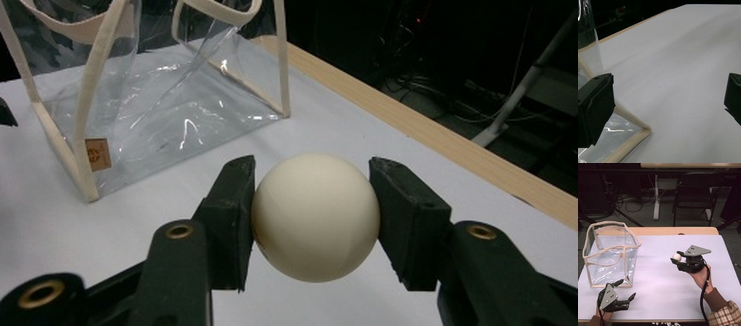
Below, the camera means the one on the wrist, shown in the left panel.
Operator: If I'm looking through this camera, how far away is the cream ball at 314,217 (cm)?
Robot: 8.1 cm.
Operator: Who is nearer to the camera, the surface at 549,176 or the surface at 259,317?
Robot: The surface at 259,317.
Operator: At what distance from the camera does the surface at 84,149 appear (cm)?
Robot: 26.7 cm.
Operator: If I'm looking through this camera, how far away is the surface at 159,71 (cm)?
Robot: 46.7 cm.
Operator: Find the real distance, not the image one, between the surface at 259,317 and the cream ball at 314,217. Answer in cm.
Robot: 17.3 cm.
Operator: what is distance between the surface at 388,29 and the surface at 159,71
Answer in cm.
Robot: 151.6 cm.
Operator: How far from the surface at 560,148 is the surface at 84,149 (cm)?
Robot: 114.0 cm.
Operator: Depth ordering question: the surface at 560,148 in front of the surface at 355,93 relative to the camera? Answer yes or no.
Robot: No.
